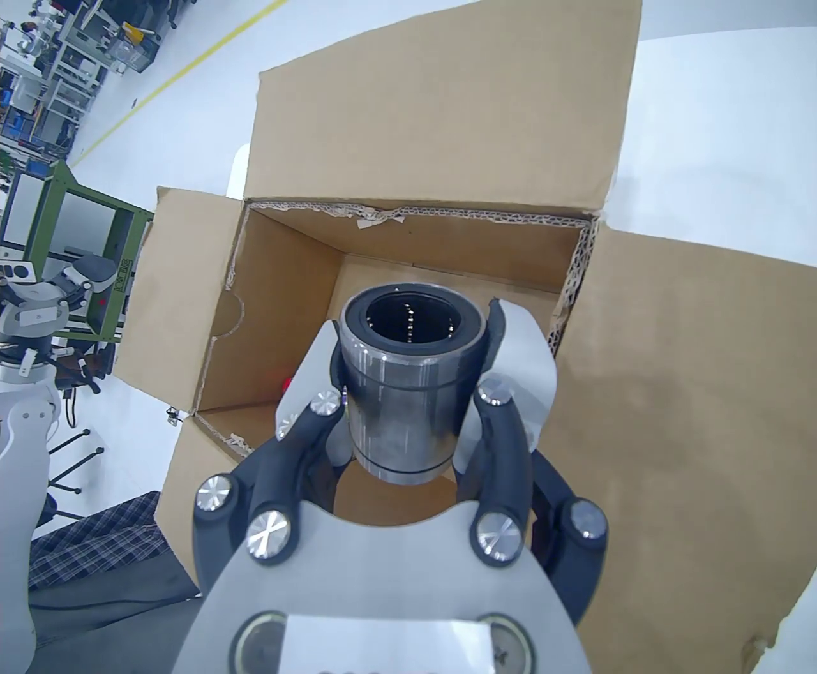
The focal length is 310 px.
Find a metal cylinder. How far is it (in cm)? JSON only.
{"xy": [409, 389], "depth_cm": 9.3}
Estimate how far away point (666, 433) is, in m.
0.125
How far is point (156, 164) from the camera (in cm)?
211.4
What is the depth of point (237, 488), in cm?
6.9
